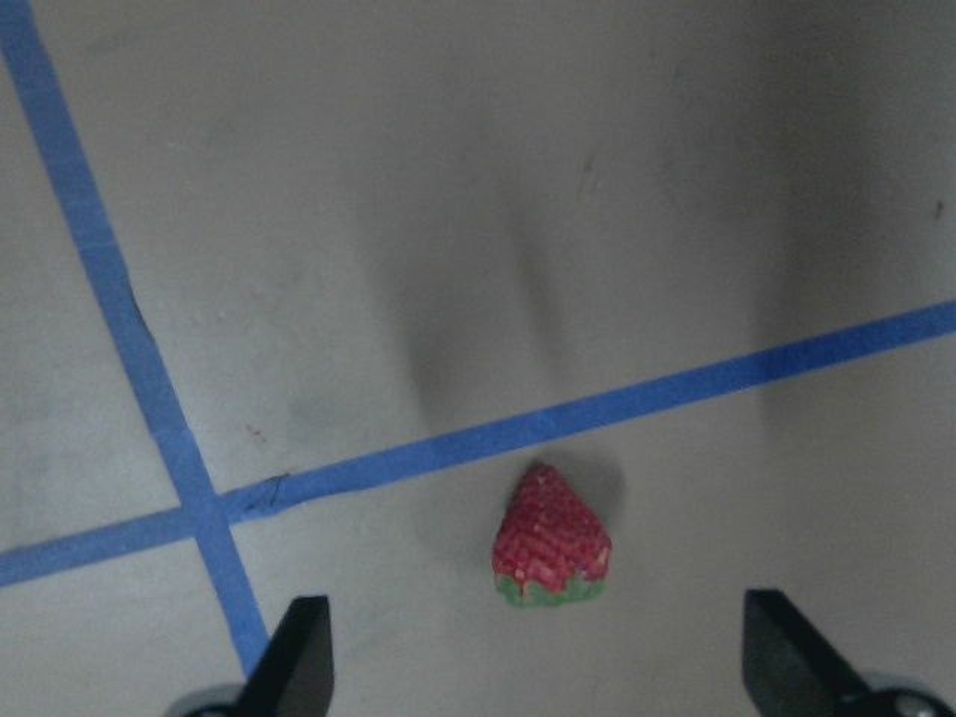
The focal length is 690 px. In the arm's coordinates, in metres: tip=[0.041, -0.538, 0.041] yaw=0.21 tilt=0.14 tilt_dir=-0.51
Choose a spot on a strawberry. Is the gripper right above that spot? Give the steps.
Strawberry: at (553, 544)
Where the gripper would land: (521, 574)
Gap right in the picture ≈ 0.009 m
Gap up in the picture ≈ 0.006 m
Picture right, in the arm's axes = (cos(yaw), sin(yaw)) = (cos(0.21), sin(0.21)) = (0.978, 0.208)
Picture up, in the arm's axes = (-sin(yaw), cos(yaw)) = (-0.208, 0.978)
Move = gap right × picture right + gap up × picture up = 0.009 × (0.978, 0.208) + 0.006 × (-0.208, 0.978) = (0.008, 0.008) m
New position = tip + move = (0.041, -0.538) + (0.008, 0.008) = (0.049, -0.530) m
Distance to move = √(0.008² + 0.008²) = 0.011 m
Lined up (within 0.02 m)? 0.011 < 0.02, so yes
